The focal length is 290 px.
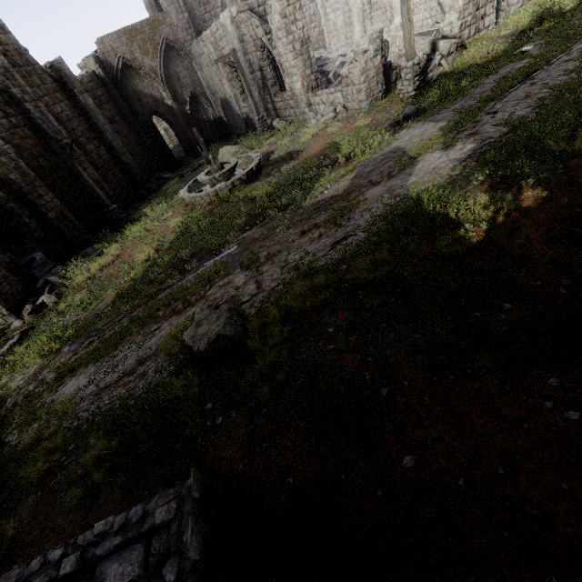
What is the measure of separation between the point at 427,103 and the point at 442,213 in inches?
297

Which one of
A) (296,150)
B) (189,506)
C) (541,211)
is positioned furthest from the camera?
(296,150)

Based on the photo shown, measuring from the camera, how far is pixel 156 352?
6.55 meters

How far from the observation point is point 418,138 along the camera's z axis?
9117 mm

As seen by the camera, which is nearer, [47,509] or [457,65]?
[47,509]

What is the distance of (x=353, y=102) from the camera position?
45.5 ft

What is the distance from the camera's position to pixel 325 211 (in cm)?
822

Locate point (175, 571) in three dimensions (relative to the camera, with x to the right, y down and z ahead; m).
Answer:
(-1.11, 2.68, 2.78)

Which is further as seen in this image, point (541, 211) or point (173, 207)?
point (173, 207)

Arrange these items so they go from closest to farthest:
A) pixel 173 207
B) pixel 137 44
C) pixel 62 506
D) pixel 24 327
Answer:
pixel 62 506, pixel 24 327, pixel 173 207, pixel 137 44

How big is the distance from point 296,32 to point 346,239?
14509 millimetres

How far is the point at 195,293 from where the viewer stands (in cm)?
777

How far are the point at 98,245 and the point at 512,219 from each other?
15436 millimetres

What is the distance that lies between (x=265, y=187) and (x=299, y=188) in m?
1.49

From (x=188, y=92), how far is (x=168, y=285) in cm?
2561

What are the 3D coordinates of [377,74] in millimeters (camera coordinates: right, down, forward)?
(3889, -9712, 13031)

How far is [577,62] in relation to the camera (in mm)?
8781

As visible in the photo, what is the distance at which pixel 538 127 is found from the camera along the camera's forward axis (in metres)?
6.70

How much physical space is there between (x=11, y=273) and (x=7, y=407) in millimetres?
7564

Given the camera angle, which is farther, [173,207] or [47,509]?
[173,207]

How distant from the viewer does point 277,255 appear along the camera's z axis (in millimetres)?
7543

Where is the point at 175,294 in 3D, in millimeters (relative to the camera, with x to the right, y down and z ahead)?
(-3187, 88, 8062)

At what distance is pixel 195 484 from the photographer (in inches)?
131
